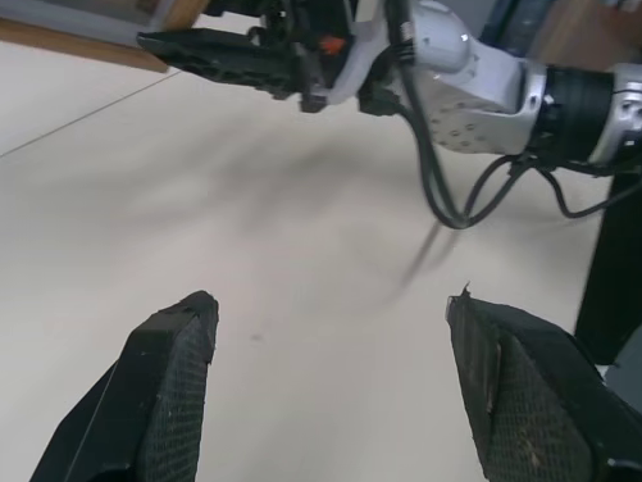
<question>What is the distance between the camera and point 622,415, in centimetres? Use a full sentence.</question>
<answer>Relative to the camera, point 622,415 sits at a depth of 6.2 cm.</answer>
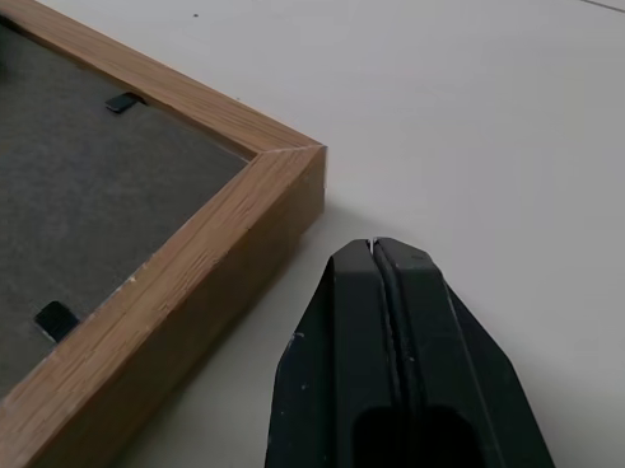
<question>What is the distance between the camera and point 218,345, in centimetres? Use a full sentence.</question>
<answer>Relative to the camera, point 218,345 sits at a depth of 10.5 cm.</answer>
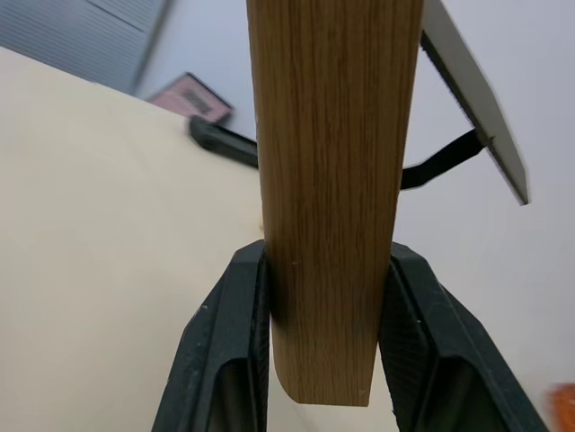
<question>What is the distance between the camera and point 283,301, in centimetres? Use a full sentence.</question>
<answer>Relative to the camera, point 283,301 sits at a depth of 8.3 cm.</answer>
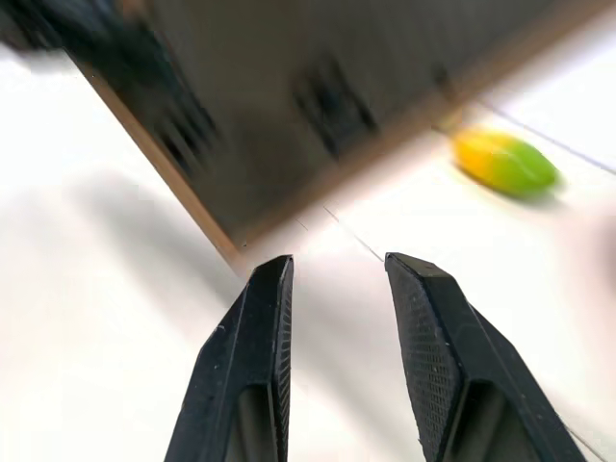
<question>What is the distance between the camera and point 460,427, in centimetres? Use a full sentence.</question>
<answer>Relative to the camera, point 460,427 sits at a depth of 6.4 cm.</answer>
